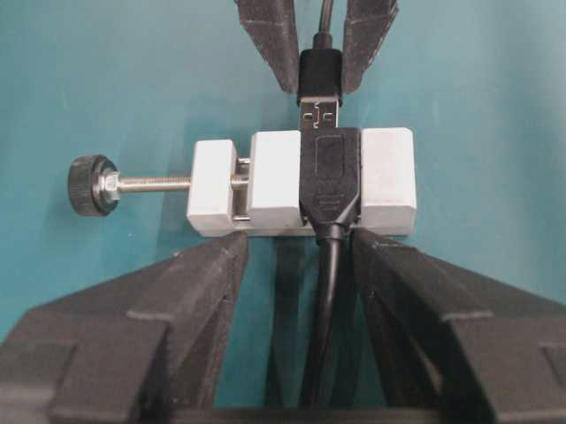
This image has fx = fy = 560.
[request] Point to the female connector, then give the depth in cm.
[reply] (329, 177), 15.5 centimeters
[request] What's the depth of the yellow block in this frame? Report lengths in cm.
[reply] Not visible
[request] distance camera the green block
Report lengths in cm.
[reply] Not in this picture
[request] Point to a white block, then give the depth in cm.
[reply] (275, 181), 15.7 centimeters
